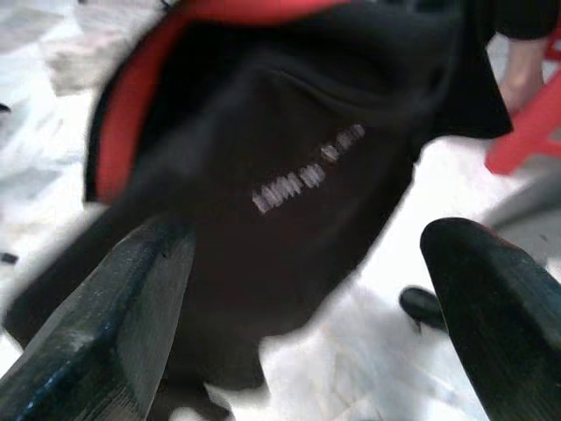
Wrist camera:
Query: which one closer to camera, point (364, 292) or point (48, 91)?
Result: point (364, 292)
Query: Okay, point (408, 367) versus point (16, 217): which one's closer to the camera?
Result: point (408, 367)
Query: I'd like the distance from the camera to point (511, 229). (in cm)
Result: 37.0cm
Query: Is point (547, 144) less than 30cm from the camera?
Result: no
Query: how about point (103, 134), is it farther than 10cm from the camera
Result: yes
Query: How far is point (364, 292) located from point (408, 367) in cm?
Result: 16.4cm
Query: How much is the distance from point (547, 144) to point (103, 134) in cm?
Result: 94.9cm
